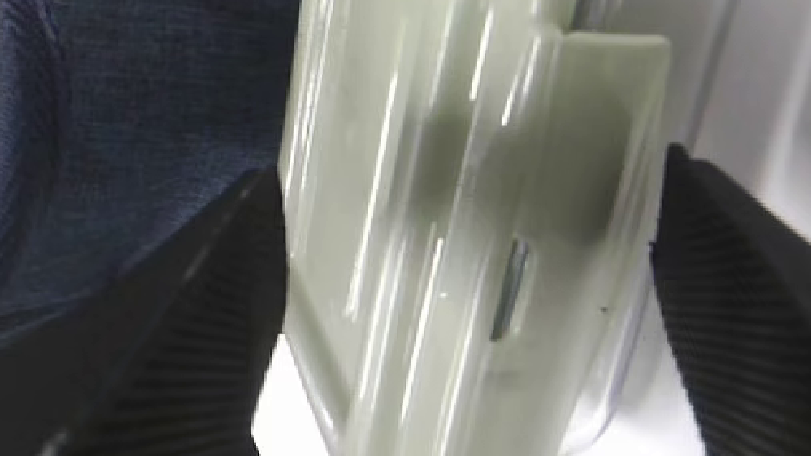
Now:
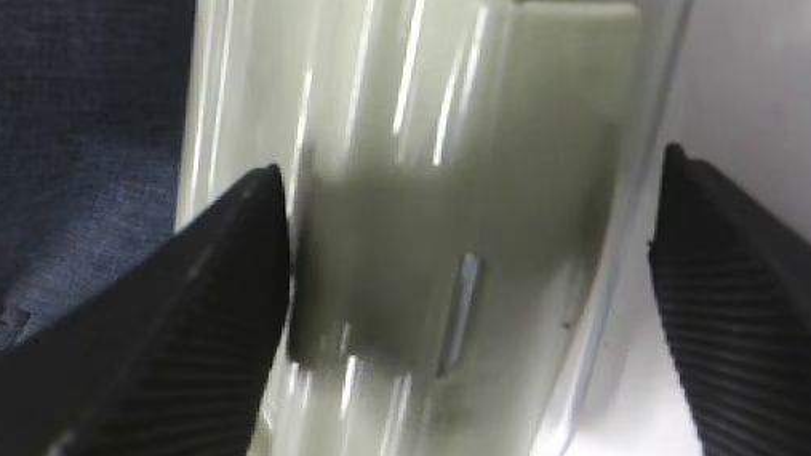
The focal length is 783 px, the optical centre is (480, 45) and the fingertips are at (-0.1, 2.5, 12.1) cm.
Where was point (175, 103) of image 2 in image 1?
[274, 108]
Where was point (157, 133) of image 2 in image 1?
[256, 134]
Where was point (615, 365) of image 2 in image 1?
[650, 360]
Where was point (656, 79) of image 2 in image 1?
[692, 100]
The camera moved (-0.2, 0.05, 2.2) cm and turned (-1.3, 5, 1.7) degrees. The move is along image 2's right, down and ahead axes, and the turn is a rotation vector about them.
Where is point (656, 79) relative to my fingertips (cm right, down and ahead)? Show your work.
Same point in image 1: (692, 100)
Lens distortion: small
Without the rotation = (692, 100) rotated by (1.3, -5, -1.7) degrees = (621, 76)
Parallax in x = 621 - 656 = -35 px
Pixels from centre = 621 - 480 = 141 px
Depth = (focal length · move right - pixels from centre · move ahead) / parallax = (783 · (-0.2) - 141 · 2.2) / (-35) = (-156.6 - 310.2) / (-35) = -466.8 / (-35) = 13.3 cm
Right of the camera = (x - centre x) · depth / focal length = (656 - 480) · 13.3 / 783 = 3.0 cm
Down from the camera = (y - centre y) · depth / focal length = (79 - 45) · 13.3 / 783 = 0.6 cm
From the fingertips = (right, down, depth) - fingertips = (3.0, 0.6, 13.3) - (-0.1, 2.5, 12.1) = (3.1, -1.9, 1.2) cm
Is that point where the fingertips would close? no
